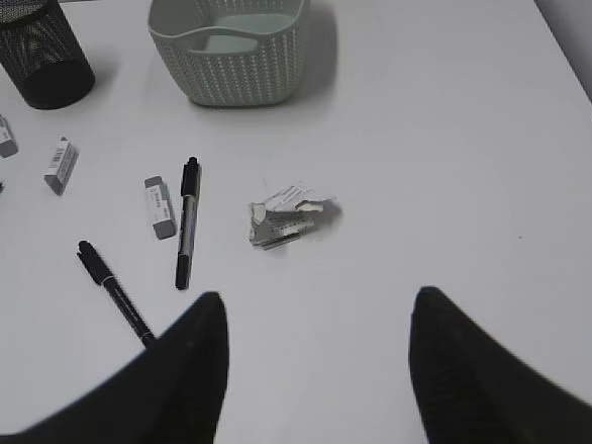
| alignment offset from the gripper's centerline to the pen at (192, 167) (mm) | left by 111 and down by 69 |
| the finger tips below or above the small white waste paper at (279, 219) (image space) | below |
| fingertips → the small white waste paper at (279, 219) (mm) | 290 |
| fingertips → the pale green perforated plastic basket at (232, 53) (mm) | 385 |
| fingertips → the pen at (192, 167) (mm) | 365 |
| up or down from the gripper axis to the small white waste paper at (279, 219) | down |
